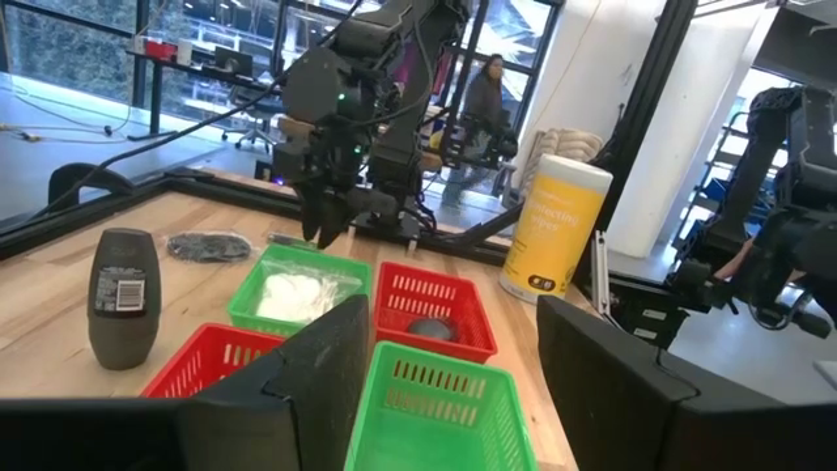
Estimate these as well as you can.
If this photo were flipped left-to-right, on which side would the red basket located at [222, 347] appear, right or left?
[A] left [B] right
Answer: [B] right
Which side, left or right, should the arm veer to avoid clipping the red basket located at [222, 347]?
[A] left [B] right
Answer: [B] right
